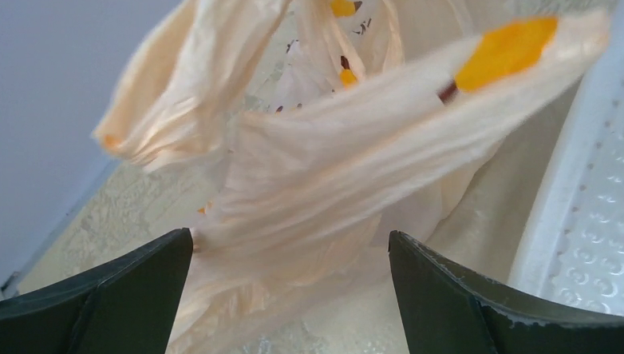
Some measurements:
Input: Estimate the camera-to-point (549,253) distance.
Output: 6.4 in.
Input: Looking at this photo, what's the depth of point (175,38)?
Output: 4.3 in.
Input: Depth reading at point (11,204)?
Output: 18.0 in.
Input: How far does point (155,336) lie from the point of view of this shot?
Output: 4.3 in.
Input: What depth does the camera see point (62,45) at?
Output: 15.3 in.
